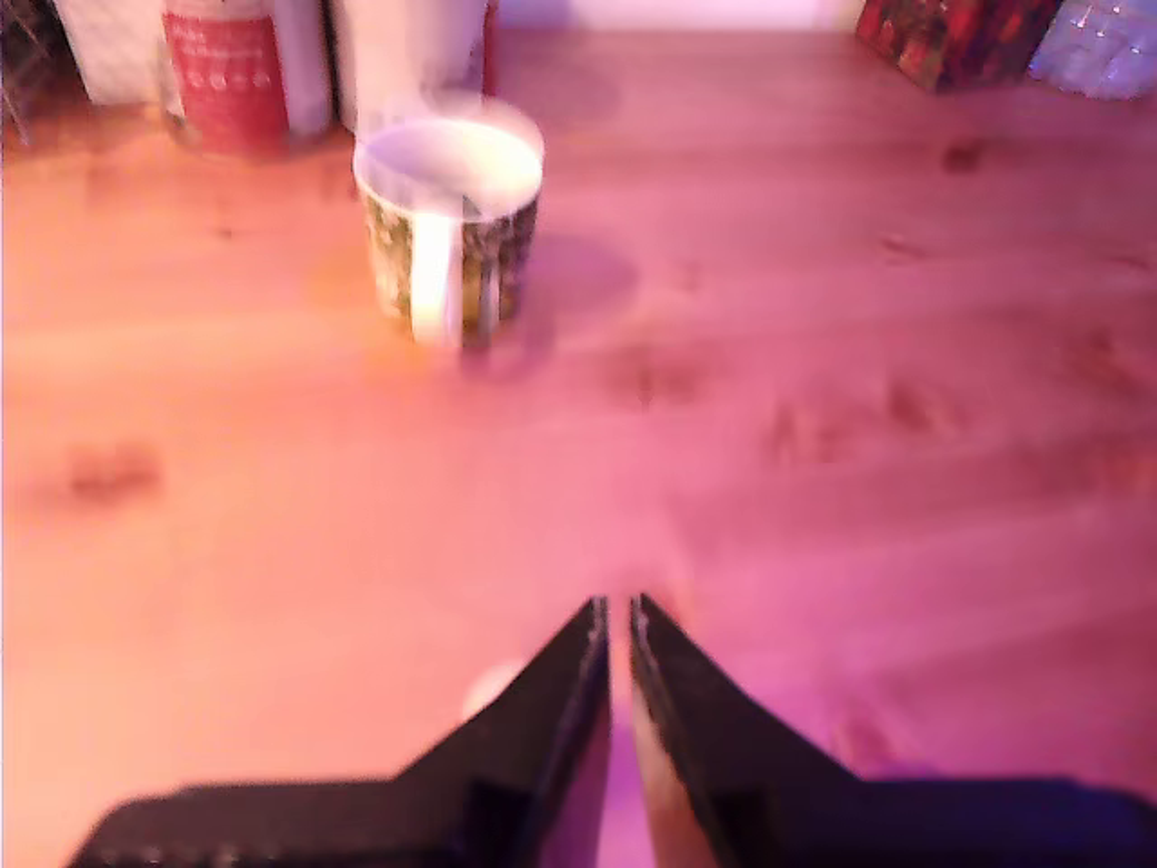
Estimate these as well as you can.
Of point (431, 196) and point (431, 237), point (431, 196) is lower.
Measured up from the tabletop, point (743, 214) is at 0.0 cm.
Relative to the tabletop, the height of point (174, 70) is 5.2 cm.
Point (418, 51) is 6.6 cm above the tabletop.
